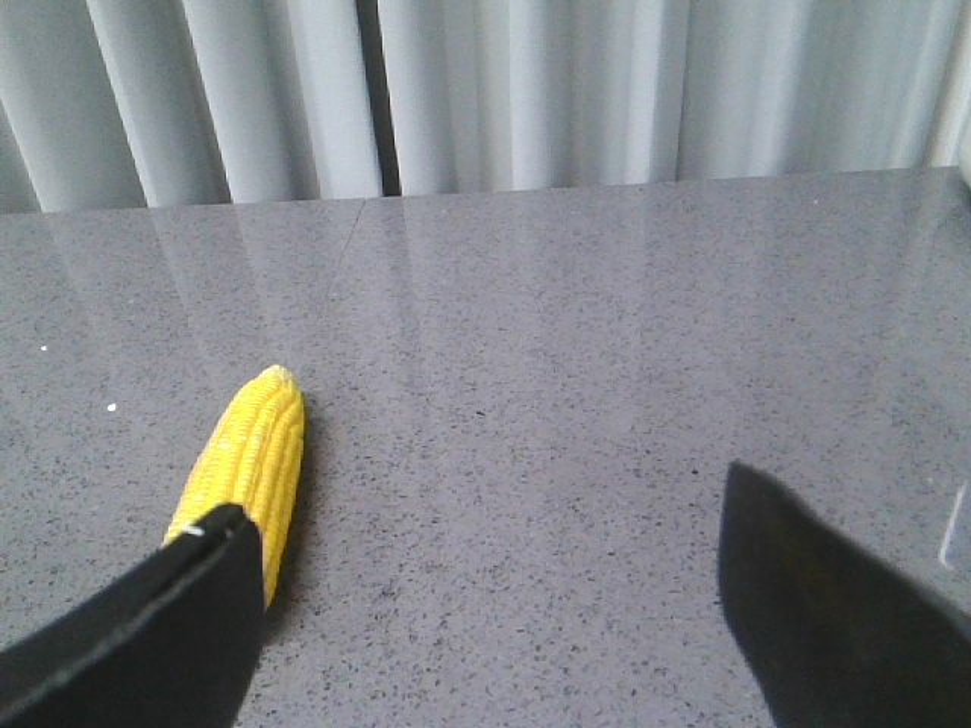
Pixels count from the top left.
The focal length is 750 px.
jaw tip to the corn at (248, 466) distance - 25.6 centimeters
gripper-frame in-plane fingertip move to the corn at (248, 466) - 11.2 centimeters to the left / 10.3 centimeters down
